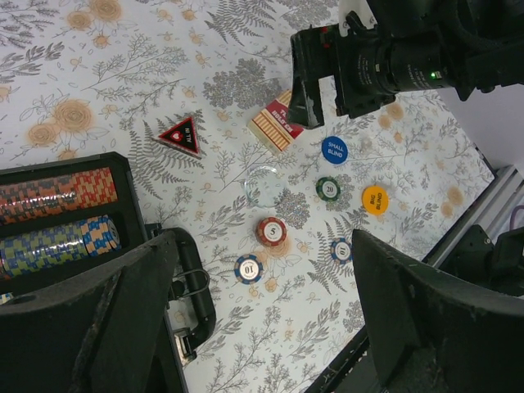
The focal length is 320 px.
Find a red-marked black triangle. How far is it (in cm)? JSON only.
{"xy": [181, 135], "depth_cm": 43.9}
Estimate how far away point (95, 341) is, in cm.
7.9
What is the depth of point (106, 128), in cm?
41.2
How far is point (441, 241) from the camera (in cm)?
57.8
